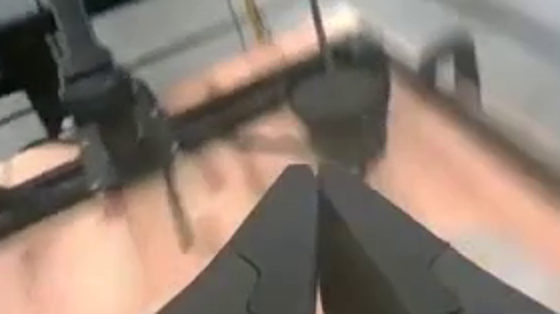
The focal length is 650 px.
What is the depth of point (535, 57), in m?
2.272
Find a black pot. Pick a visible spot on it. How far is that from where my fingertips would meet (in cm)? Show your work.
Where the fingertips would meet: pixel (323, 186), depth ≈ 10.9 cm
Black pot: pixel (339, 99), depth ≈ 69.8 cm
Ahead = object depth - fingertip depth = 69.8 - 10.9 = 58.9 cm
Right of the fingertips ≈ 7.3 cm
Down from the fingertips ≈ 0.7 cm
Straight-line distance = √(ahead² + right² + down²) = √(58.9² + 7.3² + 0.7²) = 59.4 cm
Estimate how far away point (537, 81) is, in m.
2.163
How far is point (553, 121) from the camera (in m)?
1.983
